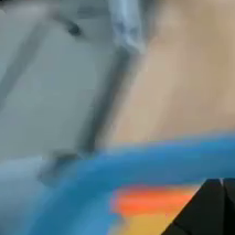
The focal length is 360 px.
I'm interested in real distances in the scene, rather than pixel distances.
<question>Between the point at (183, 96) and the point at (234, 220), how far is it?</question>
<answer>It comes to 18.2 centimeters.</answer>
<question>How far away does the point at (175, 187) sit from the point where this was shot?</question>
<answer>Maybe 20.6 centimeters.</answer>
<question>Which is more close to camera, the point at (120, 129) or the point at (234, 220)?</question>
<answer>Pretty sure it's the point at (234, 220).</answer>
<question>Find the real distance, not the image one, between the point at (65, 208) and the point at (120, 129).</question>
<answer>7.0 centimeters or so.</answer>
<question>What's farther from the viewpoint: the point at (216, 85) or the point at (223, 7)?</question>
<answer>I think the point at (223, 7).</answer>
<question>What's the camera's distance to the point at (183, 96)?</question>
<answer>25.5 centimeters, roughly.</answer>
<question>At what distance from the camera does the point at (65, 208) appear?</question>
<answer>About 23.6 centimeters.</answer>
